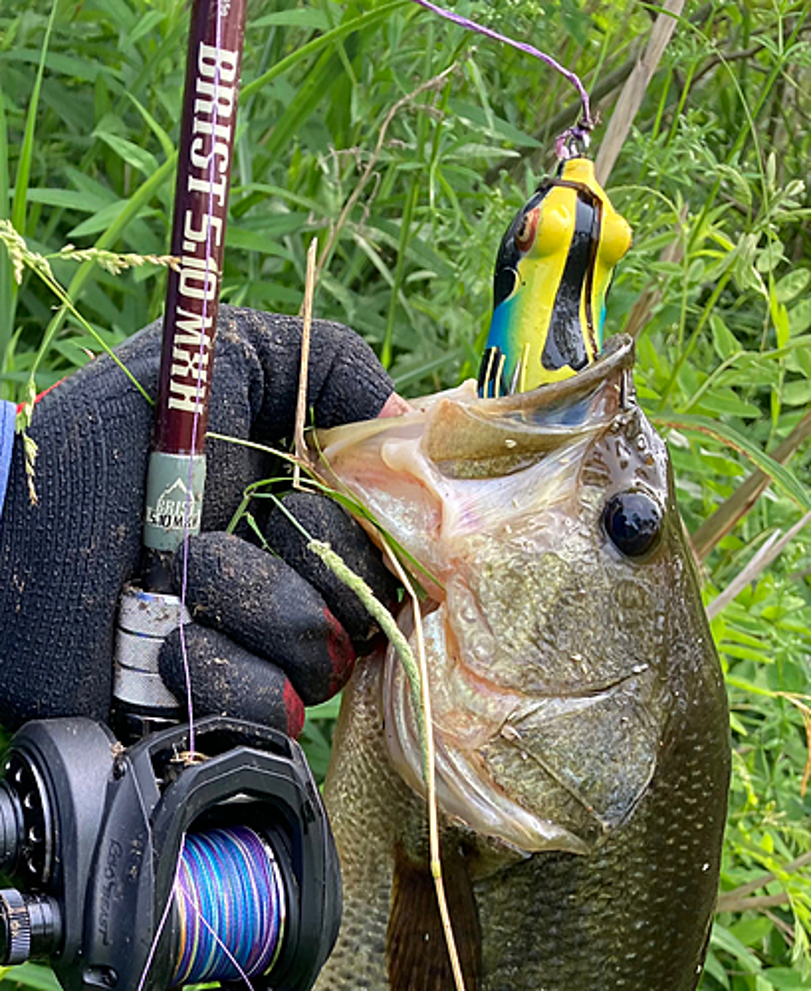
Question: is the topwater lure thinner than 50 mm across
Answer: Yep

Question: depth from camera for the topwater lure
Answer in millimeters.
Answer: 394 mm

